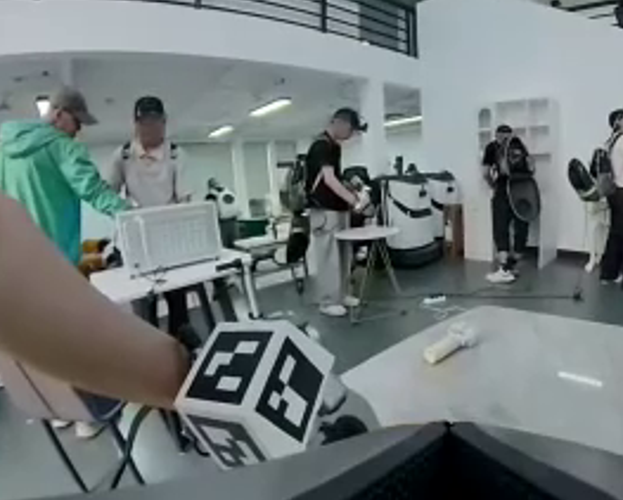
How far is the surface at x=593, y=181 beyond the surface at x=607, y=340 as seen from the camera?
Approximately 1.88 metres.
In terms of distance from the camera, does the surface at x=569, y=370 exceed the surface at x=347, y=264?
No.
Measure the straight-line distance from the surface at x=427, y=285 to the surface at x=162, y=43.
Approximately 3.31 metres.
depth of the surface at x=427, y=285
Approximately 3.22 metres.
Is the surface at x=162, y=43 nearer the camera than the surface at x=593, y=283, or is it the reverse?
The surface at x=593, y=283.
